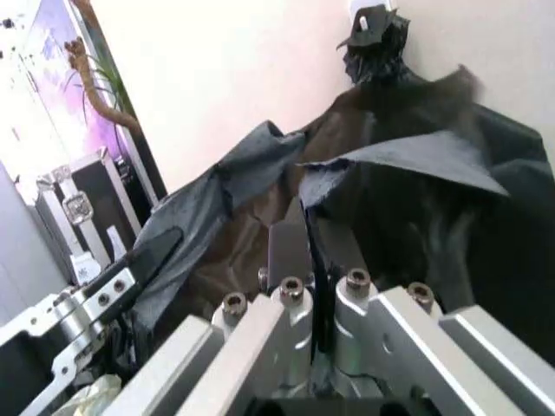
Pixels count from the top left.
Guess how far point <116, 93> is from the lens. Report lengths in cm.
114 cm.

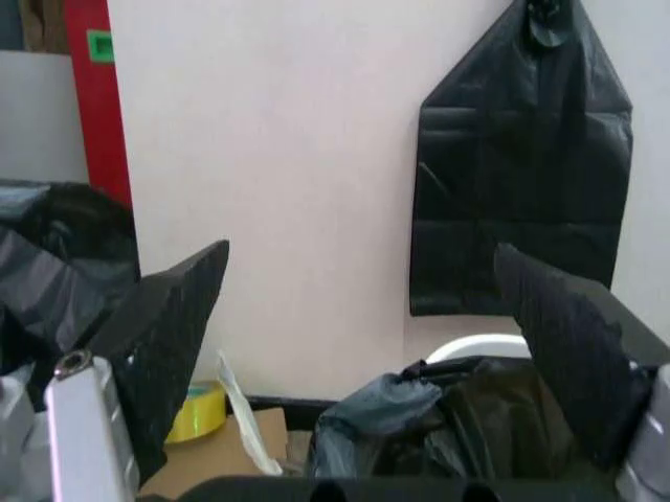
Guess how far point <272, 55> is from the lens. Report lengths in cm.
48 cm.

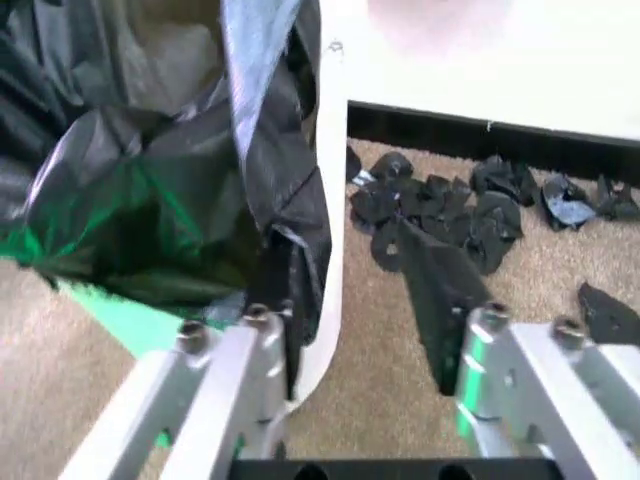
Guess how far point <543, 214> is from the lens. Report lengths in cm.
42 cm.

